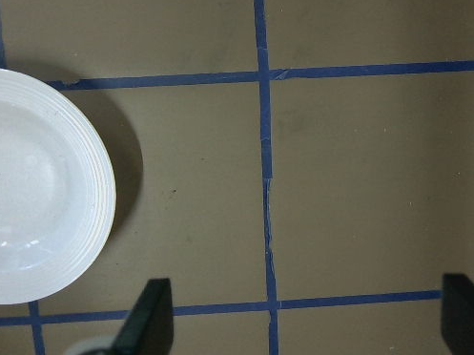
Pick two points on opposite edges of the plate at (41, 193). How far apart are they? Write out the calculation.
True size ≈ 20.6 cm
Edge pixels: (39, 81), (39, 298)
Size in pixels = 298 − 81 = 217 px
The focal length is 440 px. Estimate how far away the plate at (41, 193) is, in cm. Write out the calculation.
Distance from the camera = focal length × true size / size in pixels = 440 × 20.6 / 217 = 41.8 cm
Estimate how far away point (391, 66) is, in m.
0.43
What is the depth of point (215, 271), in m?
0.46
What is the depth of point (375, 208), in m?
0.45
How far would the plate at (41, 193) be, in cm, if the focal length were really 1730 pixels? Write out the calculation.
Distance from the camera = focal length × true size / size in pixels = 1730 × 20.6 / 217 = 164.2 cm
